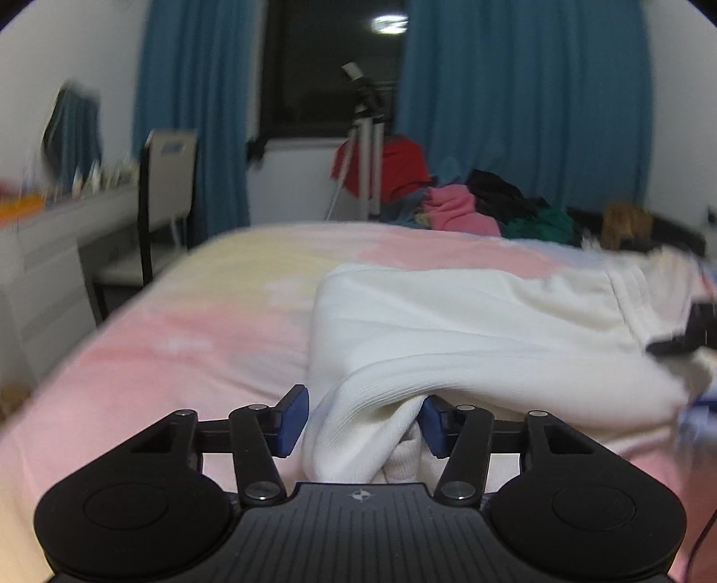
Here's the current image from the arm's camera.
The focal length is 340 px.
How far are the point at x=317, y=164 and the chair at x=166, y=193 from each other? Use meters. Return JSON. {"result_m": 0.88}
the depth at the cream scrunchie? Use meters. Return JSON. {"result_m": null}
